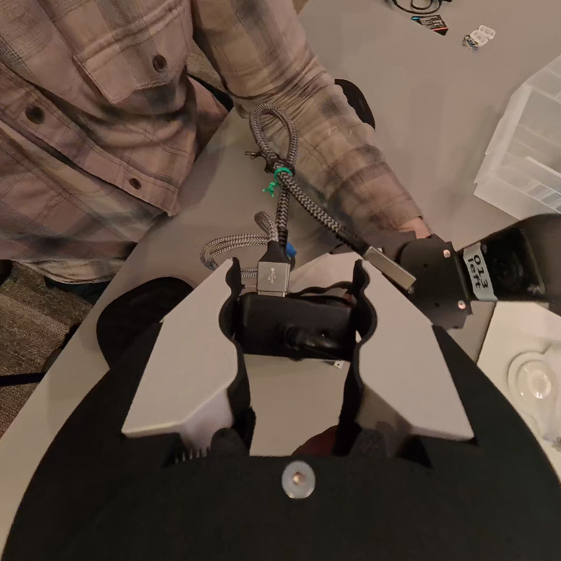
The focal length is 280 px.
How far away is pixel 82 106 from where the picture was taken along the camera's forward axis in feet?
0.825

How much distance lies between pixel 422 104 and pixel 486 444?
577 millimetres

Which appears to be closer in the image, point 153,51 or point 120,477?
point 120,477

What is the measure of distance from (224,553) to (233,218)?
393 millimetres

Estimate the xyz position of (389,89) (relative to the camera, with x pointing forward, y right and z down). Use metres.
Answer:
(0.481, 0.192, -0.330)

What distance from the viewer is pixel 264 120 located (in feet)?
1.150

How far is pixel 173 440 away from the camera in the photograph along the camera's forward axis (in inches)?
2.36

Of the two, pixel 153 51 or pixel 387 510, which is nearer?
pixel 387 510

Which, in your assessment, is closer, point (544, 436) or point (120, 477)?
point (120, 477)

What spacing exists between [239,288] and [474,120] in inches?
22.60

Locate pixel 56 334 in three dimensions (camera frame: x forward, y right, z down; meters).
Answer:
(1.071, -0.818, 0.200)

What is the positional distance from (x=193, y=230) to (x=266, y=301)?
0.326 m

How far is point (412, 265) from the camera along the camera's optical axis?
0.666 ft

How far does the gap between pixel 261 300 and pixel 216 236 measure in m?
0.312

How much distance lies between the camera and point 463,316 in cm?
20.2

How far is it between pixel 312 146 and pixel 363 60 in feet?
0.986

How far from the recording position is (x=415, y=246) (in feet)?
0.674

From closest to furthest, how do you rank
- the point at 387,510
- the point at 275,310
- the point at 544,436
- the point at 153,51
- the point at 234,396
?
1. the point at 387,510
2. the point at 234,396
3. the point at 275,310
4. the point at 153,51
5. the point at 544,436

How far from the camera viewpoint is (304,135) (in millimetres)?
336

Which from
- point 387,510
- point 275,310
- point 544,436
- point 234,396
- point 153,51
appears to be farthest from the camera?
point 544,436

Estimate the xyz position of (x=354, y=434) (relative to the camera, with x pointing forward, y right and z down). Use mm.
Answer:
(311, 87, 179)

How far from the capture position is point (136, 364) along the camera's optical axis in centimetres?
7.8

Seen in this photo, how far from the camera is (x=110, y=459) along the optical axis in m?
0.057
